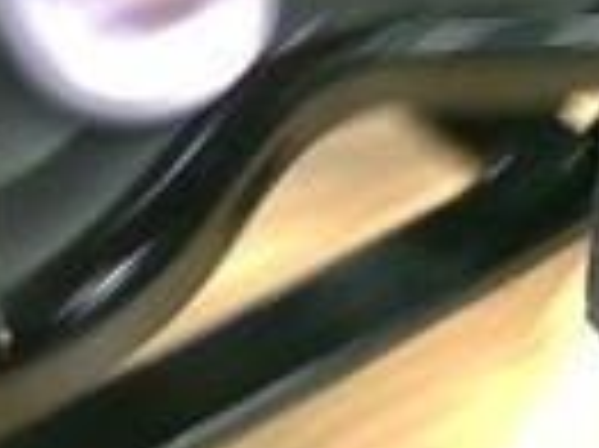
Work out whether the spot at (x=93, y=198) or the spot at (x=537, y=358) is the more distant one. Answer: The spot at (x=537, y=358).
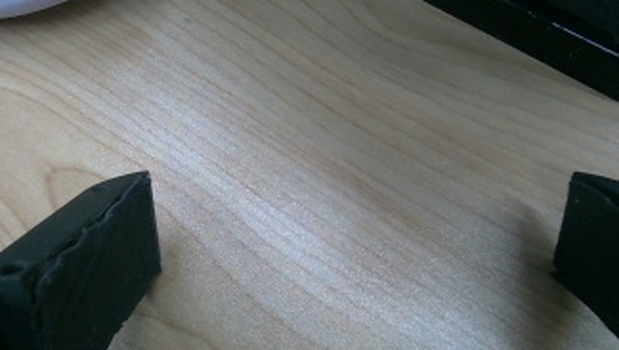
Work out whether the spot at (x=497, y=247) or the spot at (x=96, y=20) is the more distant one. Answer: The spot at (x=96, y=20).
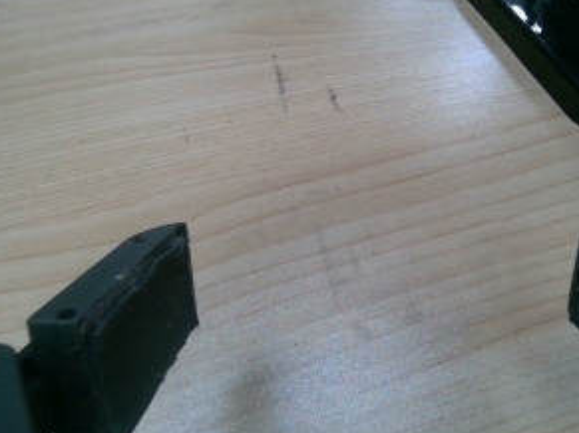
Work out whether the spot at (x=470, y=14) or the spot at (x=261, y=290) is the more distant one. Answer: The spot at (x=470, y=14).
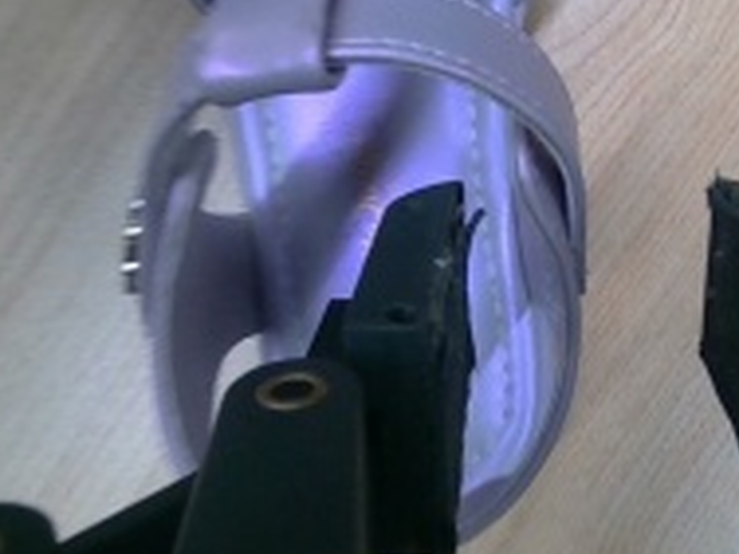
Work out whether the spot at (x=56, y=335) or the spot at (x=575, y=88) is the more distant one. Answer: The spot at (x=56, y=335).
